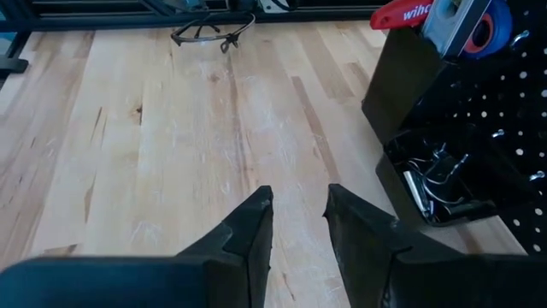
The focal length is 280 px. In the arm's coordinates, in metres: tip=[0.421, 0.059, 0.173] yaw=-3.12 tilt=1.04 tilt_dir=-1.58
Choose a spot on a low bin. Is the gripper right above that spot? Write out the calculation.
Low bin: pixel (436, 185)
Where the gripper would land: (274, 298)
Error right in the image ~ 0.160 m
Error up in the image ~ 0.094 m
Image right, in the arm's axes = (cos(yaw), sin(yaw)) = (cos(-3.12), sin(-3.12)) = (-1.000, -0.022)
Image up, in the arm's axes = (-sin(yaw), cos(yaw)) = (0.022, -1.000)
Move = error right * image right + error up * image up = 0.160 * (-1.000, -0.022) + 0.094 * (0.022, -1.000) = (-0.158, -0.098) m
Goal = tip + move = (0.421, 0.059) + (-0.158, -0.098) = (0.263, -0.039) m
Length of the move = sqrt((-0.158)**2 + (-0.098)**2) = 0.186 m
Lined up (within 0.02 m)? 0.186 >= 0.02, so no
